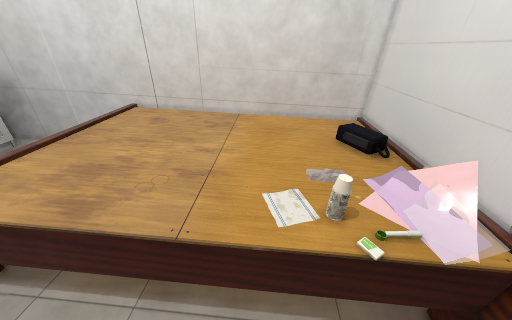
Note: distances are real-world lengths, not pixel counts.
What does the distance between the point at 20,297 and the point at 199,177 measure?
0.841 metres

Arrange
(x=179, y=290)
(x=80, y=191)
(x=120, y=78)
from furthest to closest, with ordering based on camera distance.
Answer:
1. (x=120, y=78)
2. (x=179, y=290)
3. (x=80, y=191)

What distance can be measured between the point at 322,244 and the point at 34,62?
98.33 inches

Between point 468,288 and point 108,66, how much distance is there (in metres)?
2.374

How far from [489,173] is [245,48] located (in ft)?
4.811

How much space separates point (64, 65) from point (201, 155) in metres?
1.611

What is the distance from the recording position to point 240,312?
0.776 meters

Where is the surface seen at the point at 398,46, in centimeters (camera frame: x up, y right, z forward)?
(70.5, 88.5, 123.8)

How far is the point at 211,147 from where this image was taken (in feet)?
3.593

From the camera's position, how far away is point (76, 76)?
65.50 inches

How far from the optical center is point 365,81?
4.985ft

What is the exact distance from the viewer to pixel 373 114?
1474 mm

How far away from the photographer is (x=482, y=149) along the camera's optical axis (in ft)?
2.348

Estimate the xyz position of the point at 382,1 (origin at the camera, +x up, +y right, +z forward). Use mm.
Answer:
(1020, 814, 1283)

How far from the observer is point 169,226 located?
0.613 m

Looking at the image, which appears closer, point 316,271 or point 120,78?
point 316,271

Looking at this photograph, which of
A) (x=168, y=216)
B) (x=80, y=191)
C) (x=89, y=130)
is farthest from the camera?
(x=89, y=130)

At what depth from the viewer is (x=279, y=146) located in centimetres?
114.1

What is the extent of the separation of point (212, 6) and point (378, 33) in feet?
3.780

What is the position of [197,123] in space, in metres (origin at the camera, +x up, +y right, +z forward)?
(0.259, -0.416, 1.416)

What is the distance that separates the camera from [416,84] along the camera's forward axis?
1.062 meters

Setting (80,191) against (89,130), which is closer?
(80,191)
